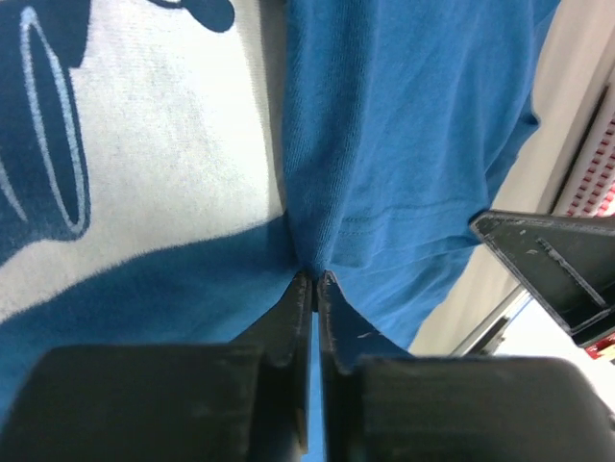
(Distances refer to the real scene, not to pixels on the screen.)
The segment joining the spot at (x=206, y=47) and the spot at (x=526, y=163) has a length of 29.8cm.
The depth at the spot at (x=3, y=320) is 8.7cm.
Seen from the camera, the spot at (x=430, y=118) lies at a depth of 16.4cm.
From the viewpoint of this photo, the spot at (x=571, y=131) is 36.3cm away.
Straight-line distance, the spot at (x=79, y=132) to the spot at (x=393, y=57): 10.5cm.
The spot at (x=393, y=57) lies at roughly 13.4cm from the camera.
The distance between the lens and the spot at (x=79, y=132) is 8.1cm.
